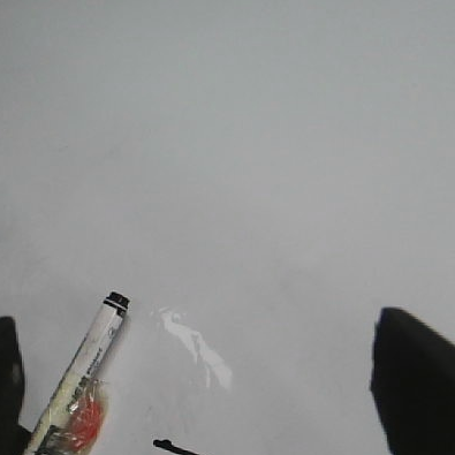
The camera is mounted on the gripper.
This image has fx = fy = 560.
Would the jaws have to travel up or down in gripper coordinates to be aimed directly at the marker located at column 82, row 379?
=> You'd move down.
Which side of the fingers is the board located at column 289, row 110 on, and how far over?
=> It comes to 6.4 cm right.
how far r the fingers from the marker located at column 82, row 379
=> I estimate 22.8 cm.
